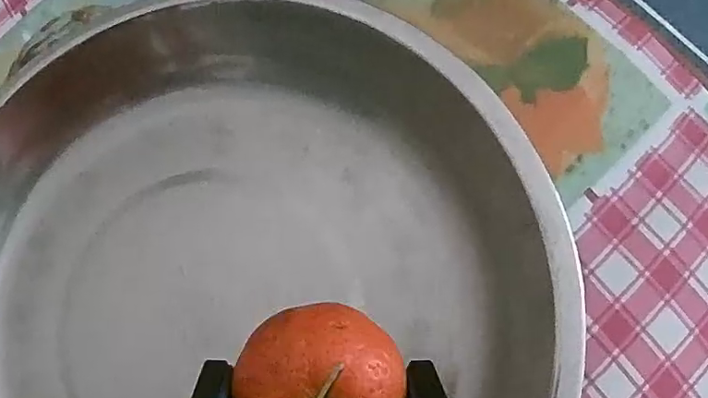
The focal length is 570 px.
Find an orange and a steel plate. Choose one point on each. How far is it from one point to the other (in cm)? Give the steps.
Orange: at (317, 379), depth ~ 10.4 cm
Steel plate: at (224, 158), depth ~ 20.6 cm
Difference across the image ~ 6.4 cm
Depth difference = 20.6 - 10.4 = 10.2 cm
Straight-line distance = sqrt(difference across the image**2 + depth difference**2) = sqrt(6.4**2 + 10.2**2) = 12.0 cm
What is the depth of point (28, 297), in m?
0.20
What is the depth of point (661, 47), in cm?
19.0
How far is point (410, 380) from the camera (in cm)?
11.1
